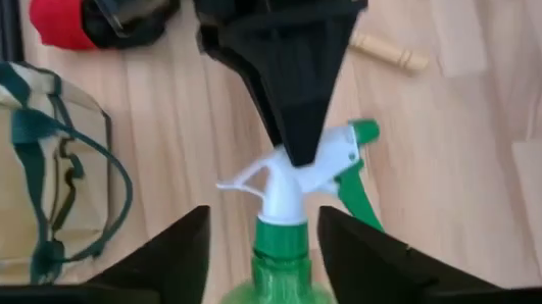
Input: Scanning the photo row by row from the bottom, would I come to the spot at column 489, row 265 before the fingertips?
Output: yes
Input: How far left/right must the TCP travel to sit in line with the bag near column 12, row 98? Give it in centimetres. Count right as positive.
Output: -17.7
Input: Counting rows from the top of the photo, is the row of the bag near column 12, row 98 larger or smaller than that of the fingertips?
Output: smaller
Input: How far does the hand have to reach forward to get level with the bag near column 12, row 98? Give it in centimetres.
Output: 15.0
